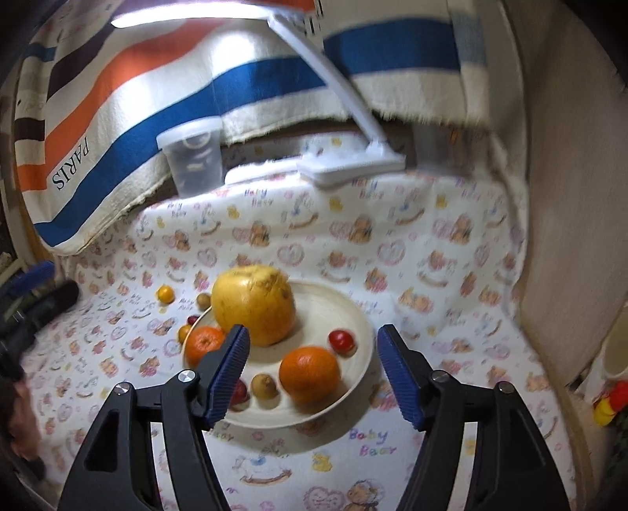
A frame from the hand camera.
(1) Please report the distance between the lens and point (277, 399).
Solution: 190 millimeters
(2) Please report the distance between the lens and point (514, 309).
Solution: 245 millimeters
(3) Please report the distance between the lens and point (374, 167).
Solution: 262 millimeters
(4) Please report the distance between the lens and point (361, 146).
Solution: 341 millimeters
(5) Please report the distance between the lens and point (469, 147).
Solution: 237 millimeters
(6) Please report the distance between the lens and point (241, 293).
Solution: 213 millimeters
